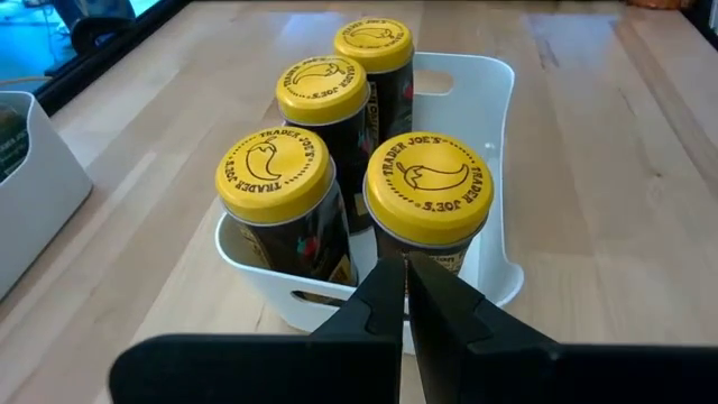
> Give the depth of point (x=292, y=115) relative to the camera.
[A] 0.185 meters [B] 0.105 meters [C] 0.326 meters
[A]
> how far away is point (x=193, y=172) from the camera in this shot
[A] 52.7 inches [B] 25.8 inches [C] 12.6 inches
[C]
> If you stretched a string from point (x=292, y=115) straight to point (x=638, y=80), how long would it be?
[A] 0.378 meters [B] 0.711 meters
[A]
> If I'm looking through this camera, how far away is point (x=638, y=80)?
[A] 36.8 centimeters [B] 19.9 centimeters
[A]
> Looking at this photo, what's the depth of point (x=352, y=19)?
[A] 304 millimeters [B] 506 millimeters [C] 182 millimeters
[B]
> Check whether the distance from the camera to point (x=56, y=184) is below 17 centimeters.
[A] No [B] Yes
[A]
